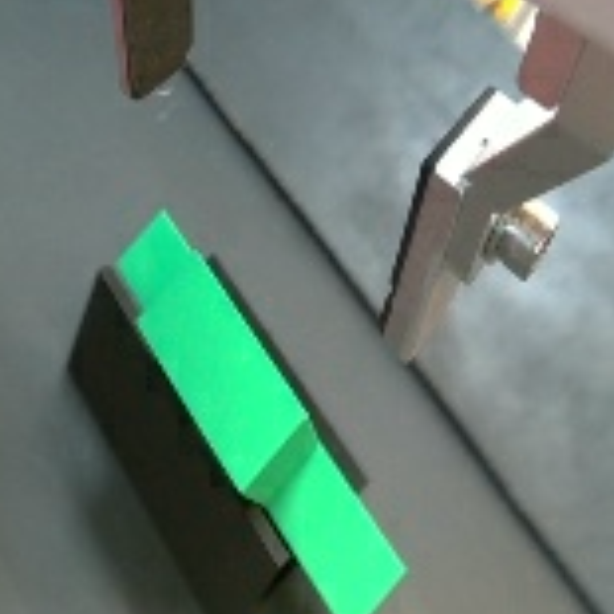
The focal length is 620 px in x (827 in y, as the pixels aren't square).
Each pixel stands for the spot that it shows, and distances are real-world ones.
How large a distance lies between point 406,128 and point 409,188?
3.8 cm

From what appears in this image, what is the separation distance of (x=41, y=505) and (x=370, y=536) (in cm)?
13.2

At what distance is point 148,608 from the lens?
243mm

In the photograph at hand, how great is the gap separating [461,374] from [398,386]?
0.046 m

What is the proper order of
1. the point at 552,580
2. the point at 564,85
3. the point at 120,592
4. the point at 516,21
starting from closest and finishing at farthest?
1. the point at 564,85
2. the point at 120,592
3. the point at 552,580
4. the point at 516,21

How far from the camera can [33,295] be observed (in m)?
0.295

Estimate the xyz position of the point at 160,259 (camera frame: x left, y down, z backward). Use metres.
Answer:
(0.068, -0.017, -0.284)

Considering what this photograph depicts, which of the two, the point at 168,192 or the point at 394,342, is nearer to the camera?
the point at 394,342

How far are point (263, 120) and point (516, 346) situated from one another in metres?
0.229

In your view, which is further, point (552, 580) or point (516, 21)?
point (516, 21)

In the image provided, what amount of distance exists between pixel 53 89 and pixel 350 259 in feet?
0.752

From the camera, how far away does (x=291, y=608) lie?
0.283m

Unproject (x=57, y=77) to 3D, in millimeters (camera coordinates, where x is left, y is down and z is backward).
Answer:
(173, -120, -411)

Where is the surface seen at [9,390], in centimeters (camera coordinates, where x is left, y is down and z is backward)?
(13.0, 2.8, -25.9)

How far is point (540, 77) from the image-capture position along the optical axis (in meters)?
0.097

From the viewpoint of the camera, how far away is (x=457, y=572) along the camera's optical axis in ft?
1.186

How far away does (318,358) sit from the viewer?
0.401m

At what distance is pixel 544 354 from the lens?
1.464 ft

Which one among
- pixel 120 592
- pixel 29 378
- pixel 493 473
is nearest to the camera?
pixel 120 592

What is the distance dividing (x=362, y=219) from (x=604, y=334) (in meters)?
0.174

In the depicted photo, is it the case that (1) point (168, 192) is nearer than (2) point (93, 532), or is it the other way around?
(2) point (93, 532)

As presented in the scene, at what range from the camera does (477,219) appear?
0.355 ft

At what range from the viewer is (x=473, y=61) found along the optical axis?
50.3 cm
